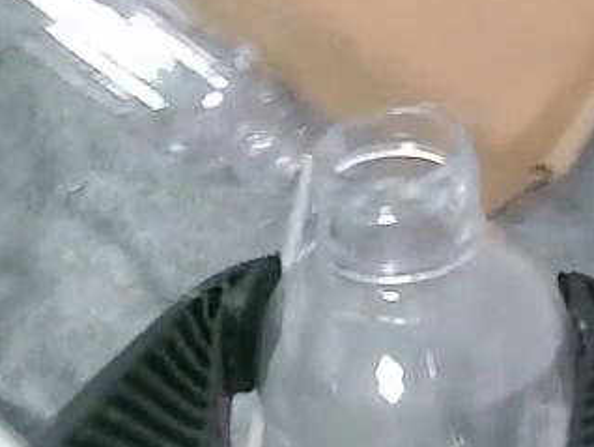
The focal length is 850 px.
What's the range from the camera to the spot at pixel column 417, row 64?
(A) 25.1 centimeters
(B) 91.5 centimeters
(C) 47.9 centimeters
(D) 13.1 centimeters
A
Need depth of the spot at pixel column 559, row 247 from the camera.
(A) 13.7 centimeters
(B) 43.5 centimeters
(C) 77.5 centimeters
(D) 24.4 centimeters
D
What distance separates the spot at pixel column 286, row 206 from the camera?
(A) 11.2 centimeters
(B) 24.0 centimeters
B
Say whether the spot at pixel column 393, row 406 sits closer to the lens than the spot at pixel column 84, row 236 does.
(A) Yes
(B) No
A
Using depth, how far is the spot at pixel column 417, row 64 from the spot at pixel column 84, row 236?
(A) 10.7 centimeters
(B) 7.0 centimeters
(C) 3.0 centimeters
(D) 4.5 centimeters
A
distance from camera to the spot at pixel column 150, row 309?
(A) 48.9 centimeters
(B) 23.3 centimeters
B
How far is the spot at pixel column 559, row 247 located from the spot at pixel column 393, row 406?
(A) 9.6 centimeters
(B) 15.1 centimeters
B
